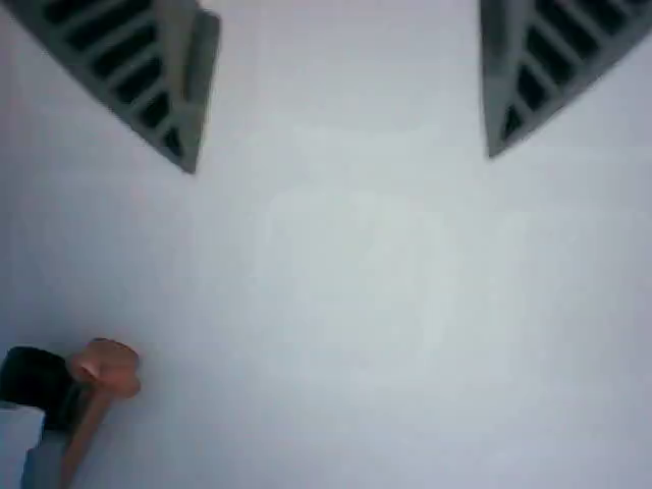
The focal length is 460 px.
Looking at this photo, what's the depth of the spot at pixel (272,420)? Approx. 0.277 metres.
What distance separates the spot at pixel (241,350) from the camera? Approx. 0.281 metres.
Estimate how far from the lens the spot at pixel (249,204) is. Approx. 0.288 metres.
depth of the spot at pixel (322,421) Approx. 0.275 metres.
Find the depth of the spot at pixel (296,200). Approx. 0.287 metres.
